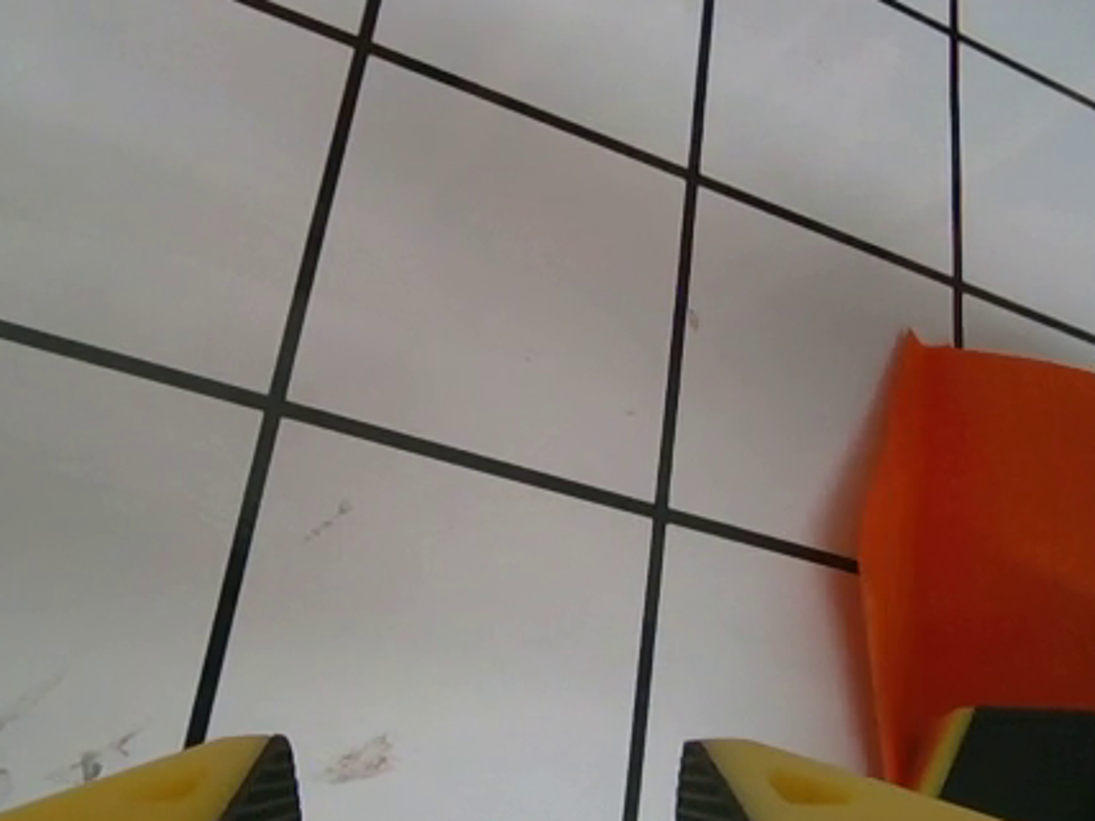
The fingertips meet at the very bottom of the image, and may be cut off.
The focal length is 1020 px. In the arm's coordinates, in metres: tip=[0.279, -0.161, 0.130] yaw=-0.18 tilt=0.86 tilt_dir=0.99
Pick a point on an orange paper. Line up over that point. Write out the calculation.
Orange paper: pixel (1032, 484)
Where the gripper would land: (231, 759)
Error right in the image ~ 0.229 m
Error up in the image ~ 0.076 m
Image right, in the arm's axes = (cos(yaw), sin(yaw)) = (cos(-0.18), sin(-0.18)) = (0.984, -0.179)
Image up, in the arm's axes = (-sin(yaw), cos(yaw)) = (0.179, 0.984)
Move = error right * image right + error up * image up = 0.229 * (0.984, -0.179) + 0.076 * (0.179, 0.984) = (0.239, 0.034) m
Target = tip + move = (0.279, -0.161) + (0.239, 0.034) = (0.518, -0.127) m
Length of the move = sqrt(0.239**2 + 0.034**2) = 0.241 m
Lined up to begin with (within 0.02 m)? 0.241 >= 0.02, so no
